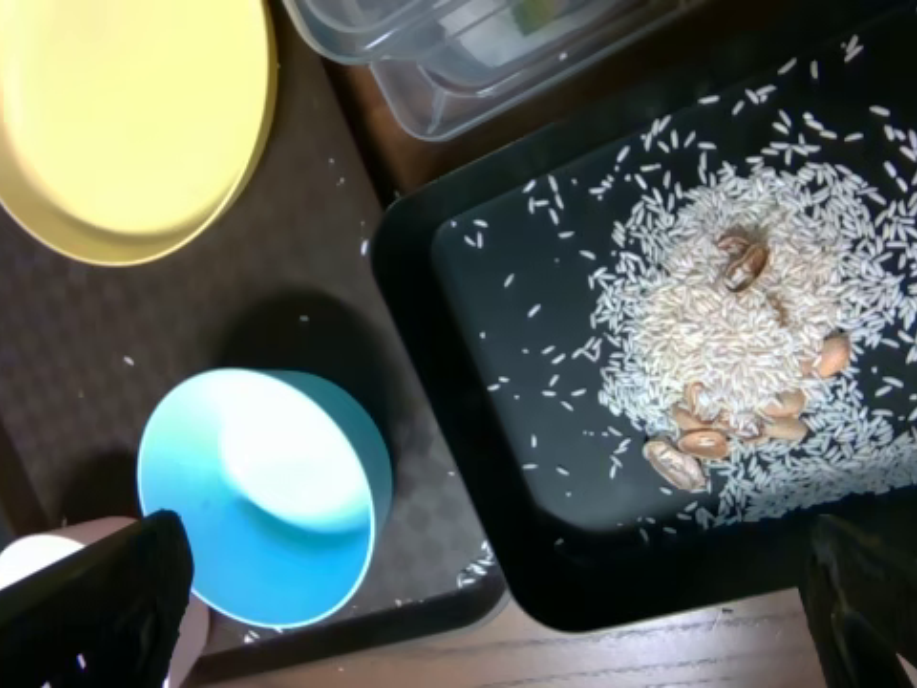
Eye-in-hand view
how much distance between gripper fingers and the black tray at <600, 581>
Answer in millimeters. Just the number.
198

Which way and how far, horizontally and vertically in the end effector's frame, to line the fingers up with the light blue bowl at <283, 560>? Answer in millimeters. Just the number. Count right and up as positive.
(-103, -157)

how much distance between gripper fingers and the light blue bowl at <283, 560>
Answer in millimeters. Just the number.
249

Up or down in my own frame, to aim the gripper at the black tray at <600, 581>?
down

